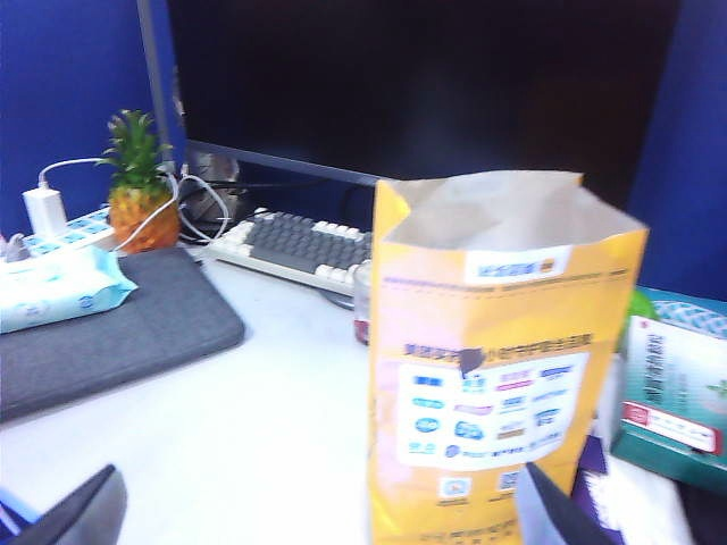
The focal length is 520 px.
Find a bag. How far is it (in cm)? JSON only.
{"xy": [500, 376], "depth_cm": 31.2}
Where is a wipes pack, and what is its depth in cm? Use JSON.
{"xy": [57, 290], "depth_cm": 62.5}
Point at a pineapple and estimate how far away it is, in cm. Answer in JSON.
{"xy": [142, 187], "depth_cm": 78.6}
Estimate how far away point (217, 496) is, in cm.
45.2
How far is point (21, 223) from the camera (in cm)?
82.6
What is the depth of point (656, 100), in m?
0.504
